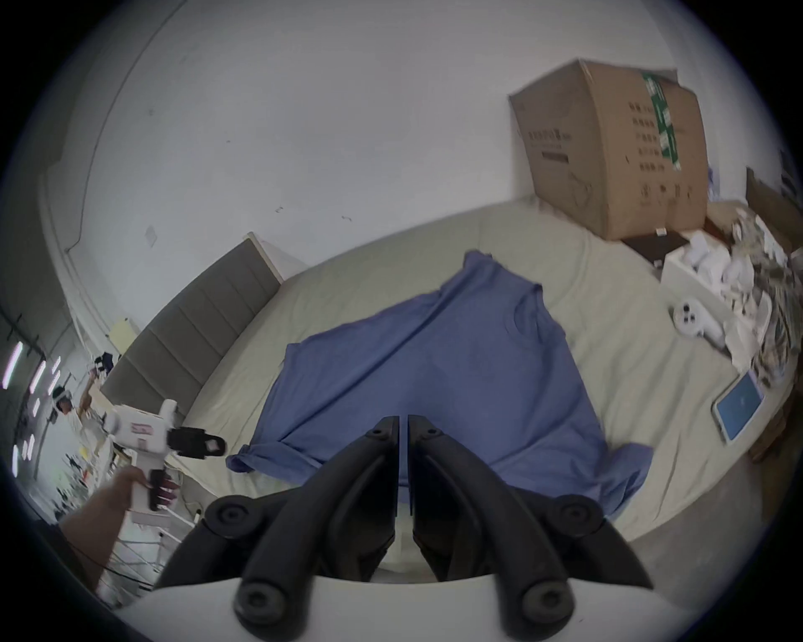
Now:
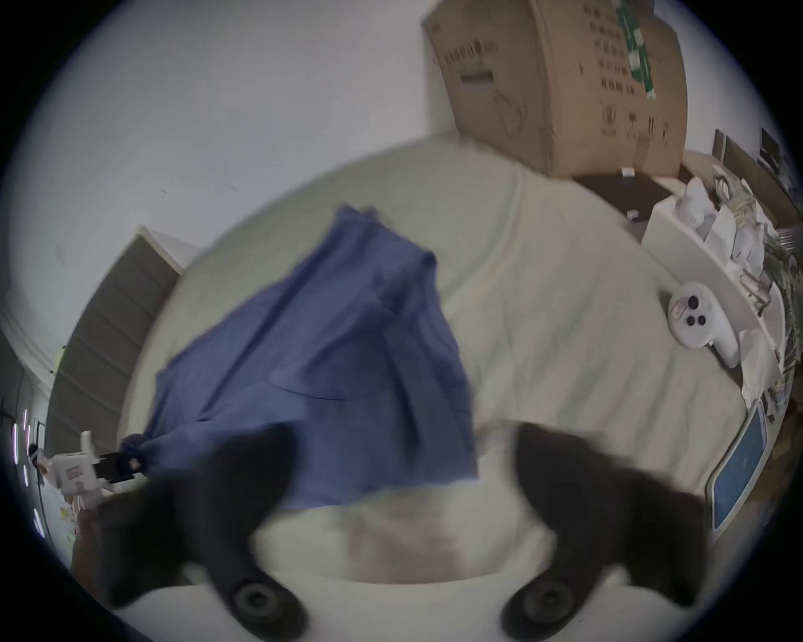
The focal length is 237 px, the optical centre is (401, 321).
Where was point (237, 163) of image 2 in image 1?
[355, 198]
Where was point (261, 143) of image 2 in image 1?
[379, 186]
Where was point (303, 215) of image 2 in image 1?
[425, 252]
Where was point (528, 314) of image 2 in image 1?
[593, 317]
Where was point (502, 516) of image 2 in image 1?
[592, 405]
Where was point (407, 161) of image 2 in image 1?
[503, 221]
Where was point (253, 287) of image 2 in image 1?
[398, 295]
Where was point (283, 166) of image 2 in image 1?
[395, 208]
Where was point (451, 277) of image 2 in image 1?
[551, 299]
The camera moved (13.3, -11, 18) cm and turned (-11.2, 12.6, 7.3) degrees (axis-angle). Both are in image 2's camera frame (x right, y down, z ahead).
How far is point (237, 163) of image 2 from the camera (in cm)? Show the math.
Same point in image 1: (355, 198)
Lens distortion: too large to triangulate
Estimated depth ≈ 66.3 cm
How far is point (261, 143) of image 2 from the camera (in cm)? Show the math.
Same point in image 1: (379, 186)
Lens distortion: too large to triangulate
Estimated depth ≈ 63.3 cm
